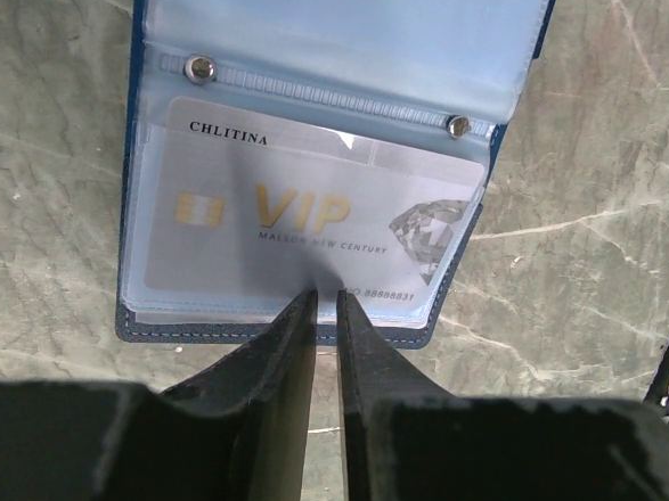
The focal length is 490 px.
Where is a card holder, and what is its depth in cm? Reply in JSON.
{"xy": [277, 58], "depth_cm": 11.5}
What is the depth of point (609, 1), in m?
0.142
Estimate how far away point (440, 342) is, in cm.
18.3
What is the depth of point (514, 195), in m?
0.163
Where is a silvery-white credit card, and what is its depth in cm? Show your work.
Pixel: (301, 206)
Opposite edges: (137, 199), (444, 267)
Span in pixels = sqrt((444 - 137)**2 + (267 - 199)**2) = 314 px
Physical span ~ 9.0 cm
Distance from the camera = focal length * physical span / span in pixels = 490 * 9.0 / 314 = 14.0 cm
